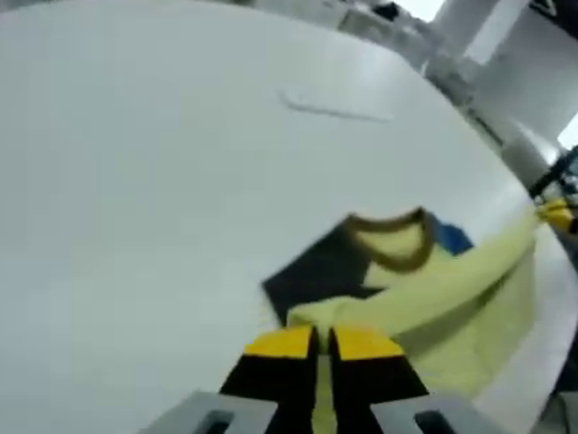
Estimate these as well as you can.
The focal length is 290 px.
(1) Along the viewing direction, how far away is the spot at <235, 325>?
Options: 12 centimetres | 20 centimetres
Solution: 20 centimetres
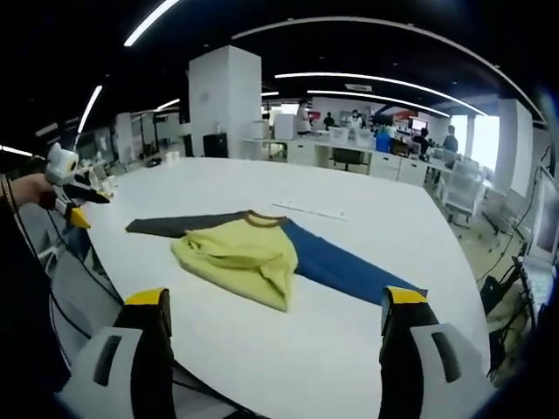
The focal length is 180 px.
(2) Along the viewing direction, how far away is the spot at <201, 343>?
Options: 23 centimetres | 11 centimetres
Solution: 23 centimetres
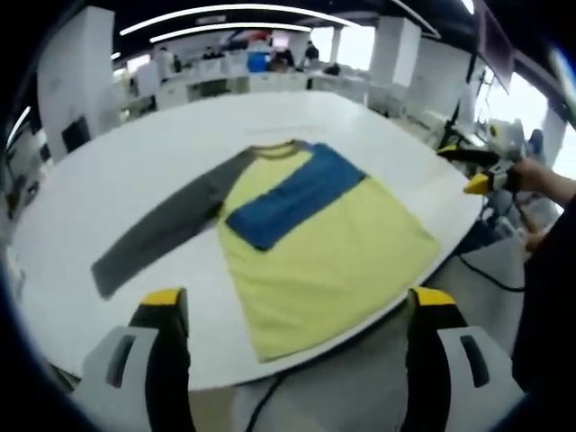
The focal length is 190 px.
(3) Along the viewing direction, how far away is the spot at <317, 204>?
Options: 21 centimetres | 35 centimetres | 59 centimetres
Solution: 35 centimetres
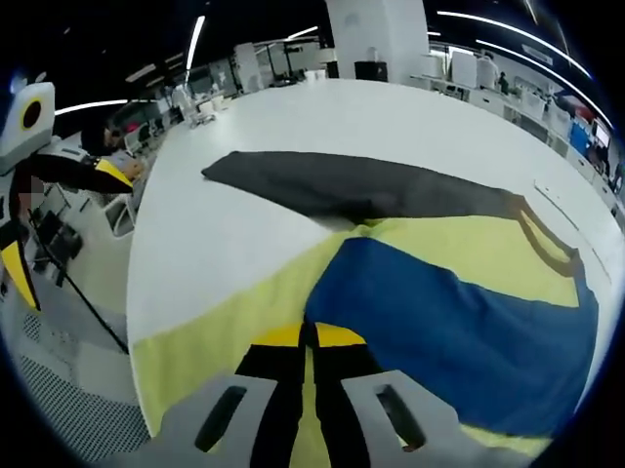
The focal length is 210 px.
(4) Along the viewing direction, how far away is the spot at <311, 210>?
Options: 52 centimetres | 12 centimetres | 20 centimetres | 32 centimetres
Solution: 20 centimetres
